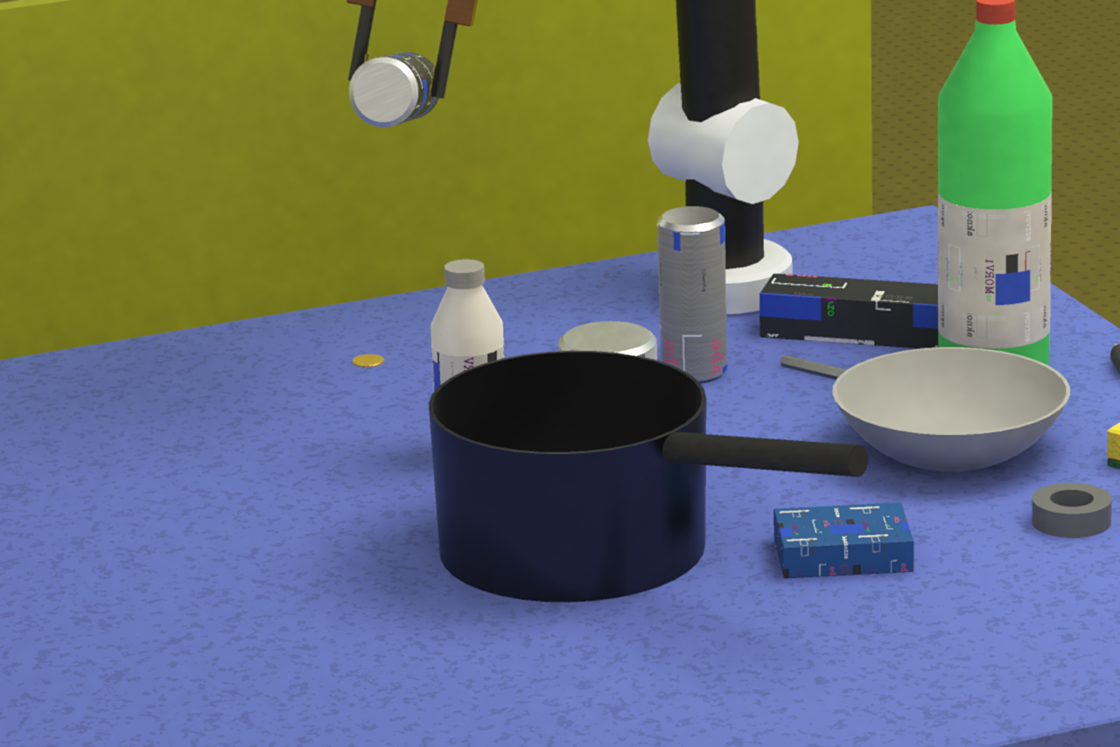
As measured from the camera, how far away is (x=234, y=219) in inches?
147.54

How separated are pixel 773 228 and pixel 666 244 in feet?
1.815

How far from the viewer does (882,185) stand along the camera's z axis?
252.41 inches

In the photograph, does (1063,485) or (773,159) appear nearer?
(1063,485)

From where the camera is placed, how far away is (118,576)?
3130mm

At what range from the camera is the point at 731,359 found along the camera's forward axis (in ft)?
11.458

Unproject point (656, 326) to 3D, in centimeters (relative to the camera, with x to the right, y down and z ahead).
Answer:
(8.0, -3.9, 356.8)

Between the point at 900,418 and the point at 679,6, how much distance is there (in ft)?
1.369

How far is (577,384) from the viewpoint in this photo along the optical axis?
3.210 metres

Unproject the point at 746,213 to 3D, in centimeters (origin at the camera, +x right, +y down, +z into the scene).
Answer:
(15.4, -13.2, 357.7)

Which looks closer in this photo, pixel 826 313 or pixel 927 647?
pixel 927 647

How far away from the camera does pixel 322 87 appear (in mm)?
3737

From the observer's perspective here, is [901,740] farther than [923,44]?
No

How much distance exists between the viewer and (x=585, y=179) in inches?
152.03

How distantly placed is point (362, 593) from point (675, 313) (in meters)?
0.456

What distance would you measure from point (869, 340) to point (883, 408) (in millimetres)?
184

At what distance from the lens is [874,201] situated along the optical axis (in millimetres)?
6347
